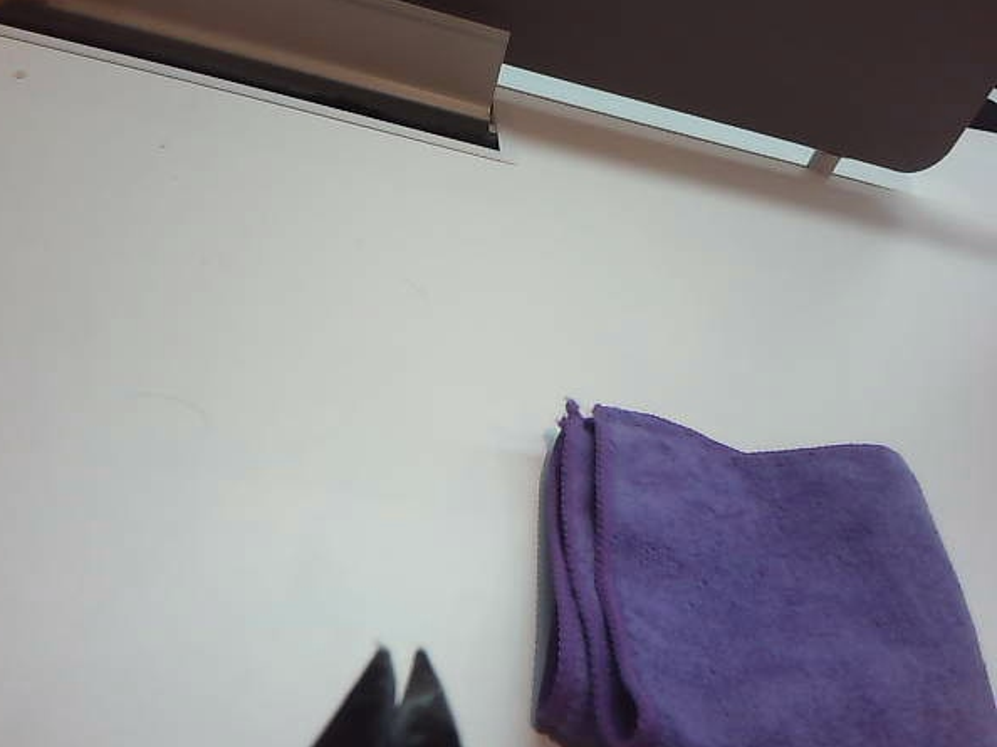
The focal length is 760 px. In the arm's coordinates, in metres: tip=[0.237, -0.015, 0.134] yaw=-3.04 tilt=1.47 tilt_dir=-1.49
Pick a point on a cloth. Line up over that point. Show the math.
Cloth: pixel (762, 610)
Spot straight below the gripper: below the picture
Offset right in the picture ≈ 0.124 m
Offset up in the picture ≈ 0.104 m
Picture right, in the arm's axes = (cos(yaw), sin(yaw)) = (cos(-3.04), sin(-3.04)) = (-0.995, -0.101)
Picture up, in the arm's axes = (-sin(yaw), cos(yaw)) = (0.101, -0.995)
Move = offset right × picture right + offset up × picture up = 0.124 × (-0.995, -0.101) + 0.104 × (0.101, -0.995) = (-0.113, -0.116) m
Goal = tip + move = (0.237, -0.015) + (-0.113, -0.116) = (0.124, -0.131) m
Distance to move = √((-0.113)² + (-0.116)²) = 0.162 m
Lined up before moving (within 0.02 m)? 0.162 ≥ 0.02, so no
